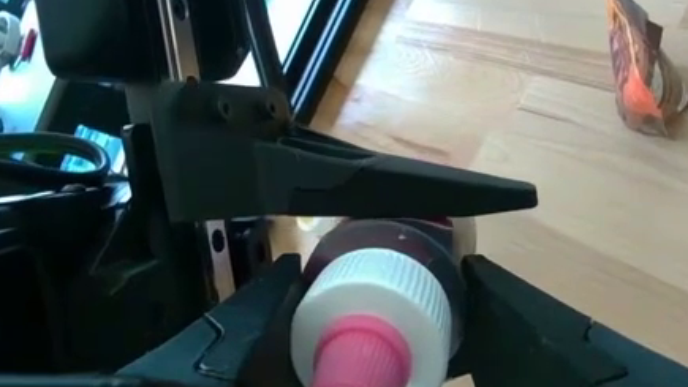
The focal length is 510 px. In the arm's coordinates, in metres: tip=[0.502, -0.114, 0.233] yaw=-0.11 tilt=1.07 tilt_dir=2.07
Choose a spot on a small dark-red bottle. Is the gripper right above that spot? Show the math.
Small dark-red bottle: at (377, 250)
Where the gripper would land: (377, 277)
Offset right in the picture ≈ 0.013 m
Offset up in the picture ≈ -0.001 m
Picture right, in the arm's axes = (cos(yaw), sin(yaw)) = (cos(-0.11), sin(-0.11)) = (0.994, -0.110)
Picture up, in the arm's axes = (-sin(yaw), cos(yaw)) = (0.110, 0.994)
Move = offset right · picture right + offset up · picture up = 0.013 · (0.994, -0.110) + (-0.001) · (0.110, 0.994) = (0.013, -0.002) m
New position = tip + move = (0.502, -0.114) + (0.013, -0.002) = (0.515, -0.116) m
Distance to move = √(0.013² + (-0.002)²) = 0.013 m
Lined up (within 0.02 m)? 0.013 < 0.02, so yes
